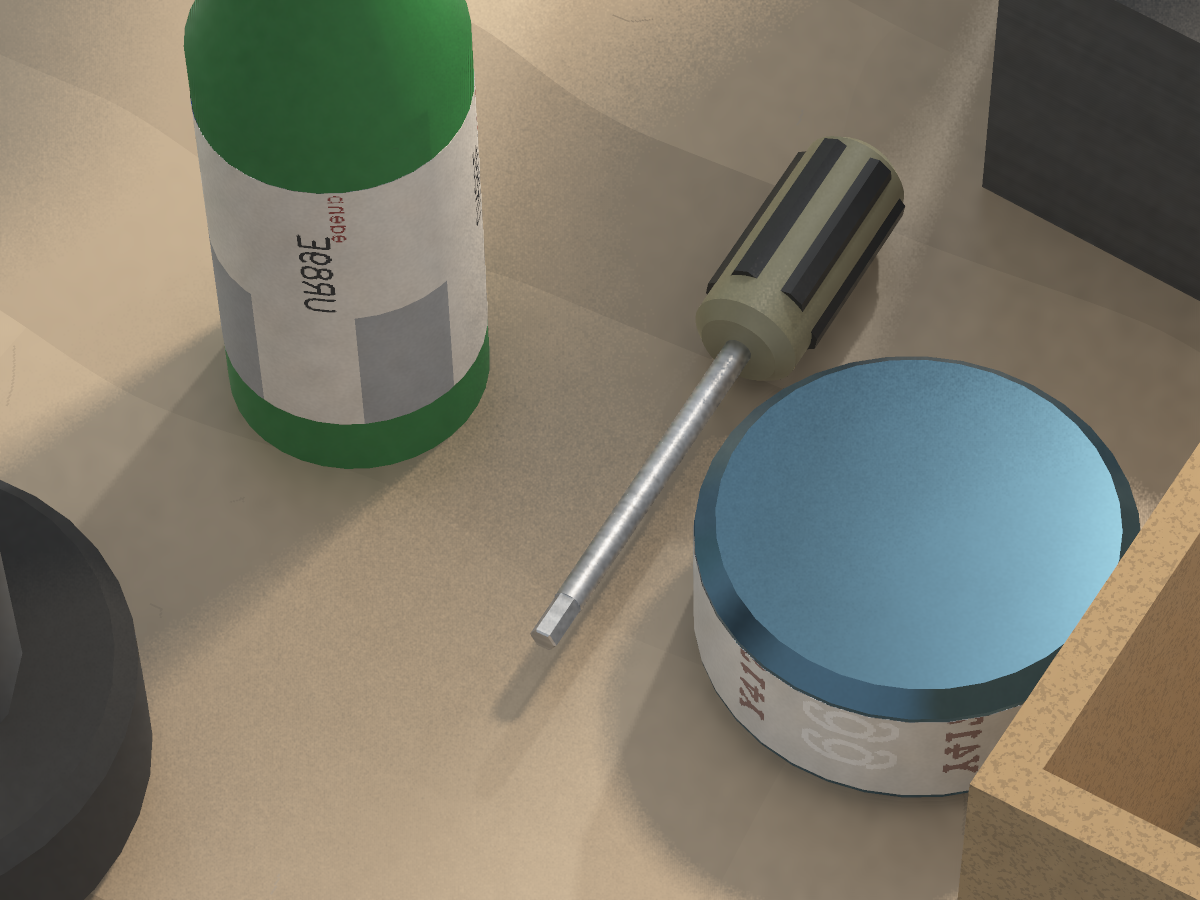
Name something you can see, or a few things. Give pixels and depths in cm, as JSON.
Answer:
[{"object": "can", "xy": [899, 565], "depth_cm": 80.1}]

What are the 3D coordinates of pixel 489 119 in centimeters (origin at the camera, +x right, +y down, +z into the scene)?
(-2.4, -7.1, 91.6)

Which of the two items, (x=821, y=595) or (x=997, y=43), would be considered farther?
(x=997, y=43)

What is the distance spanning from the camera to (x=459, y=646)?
0.83 meters

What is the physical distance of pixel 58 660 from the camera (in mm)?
791

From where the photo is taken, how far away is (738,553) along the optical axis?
804 mm

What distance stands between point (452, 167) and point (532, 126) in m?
0.11

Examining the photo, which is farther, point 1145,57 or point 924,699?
point 1145,57

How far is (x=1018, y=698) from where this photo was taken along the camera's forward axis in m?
0.79

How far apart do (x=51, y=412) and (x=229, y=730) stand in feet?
0.29

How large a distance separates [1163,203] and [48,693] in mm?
250

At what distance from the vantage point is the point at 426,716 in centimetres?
82.4

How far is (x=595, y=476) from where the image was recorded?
2.816ft

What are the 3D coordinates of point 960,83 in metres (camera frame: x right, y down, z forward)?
(0.078, -0.079, 0.920)

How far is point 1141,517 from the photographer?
85.0 centimetres

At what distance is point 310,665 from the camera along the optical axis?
0.83 metres

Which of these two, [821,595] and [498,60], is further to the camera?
[498,60]

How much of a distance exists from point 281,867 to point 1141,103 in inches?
9.00
